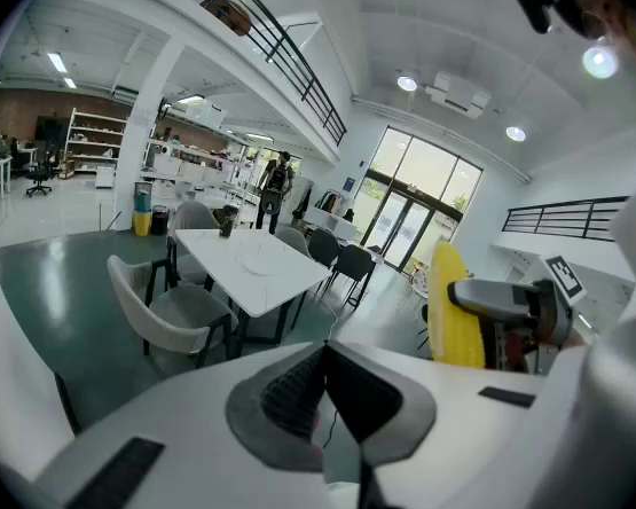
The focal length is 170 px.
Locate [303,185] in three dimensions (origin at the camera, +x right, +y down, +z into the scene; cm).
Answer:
(-49.5, -227.8, 543.8)

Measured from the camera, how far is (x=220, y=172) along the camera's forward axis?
2.533 m

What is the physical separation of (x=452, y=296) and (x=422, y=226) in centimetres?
590.2

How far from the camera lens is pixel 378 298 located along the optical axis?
3.084 m

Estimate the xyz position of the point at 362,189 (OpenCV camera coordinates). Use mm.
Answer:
(1469, -2151, 5410)

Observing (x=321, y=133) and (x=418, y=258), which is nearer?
(x=321, y=133)

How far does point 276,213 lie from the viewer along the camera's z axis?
3.237 m

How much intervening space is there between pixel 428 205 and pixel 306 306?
200.78 inches

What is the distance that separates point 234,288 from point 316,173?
579.4cm

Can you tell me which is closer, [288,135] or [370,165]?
[288,135]

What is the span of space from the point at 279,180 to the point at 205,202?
1385mm

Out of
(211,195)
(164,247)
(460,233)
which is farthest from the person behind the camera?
(460,233)

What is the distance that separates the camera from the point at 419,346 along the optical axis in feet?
6.875

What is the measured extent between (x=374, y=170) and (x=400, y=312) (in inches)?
177.93

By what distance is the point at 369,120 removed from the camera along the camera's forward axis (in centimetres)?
485.2

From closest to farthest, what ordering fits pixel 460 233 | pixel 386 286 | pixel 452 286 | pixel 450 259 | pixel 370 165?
pixel 452 286 < pixel 450 259 < pixel 386 286 < pixel 460 233 < pixel 370 165

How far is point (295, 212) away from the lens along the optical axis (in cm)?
555.0

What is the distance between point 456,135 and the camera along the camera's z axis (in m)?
3.586

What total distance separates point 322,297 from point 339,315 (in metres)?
0.369

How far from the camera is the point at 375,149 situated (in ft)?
16.268

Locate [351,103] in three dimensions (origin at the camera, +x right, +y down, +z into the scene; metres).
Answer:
(1.063, -5.012, 4.609)

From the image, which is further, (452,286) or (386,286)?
(386,286)

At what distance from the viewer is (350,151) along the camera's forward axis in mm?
5196
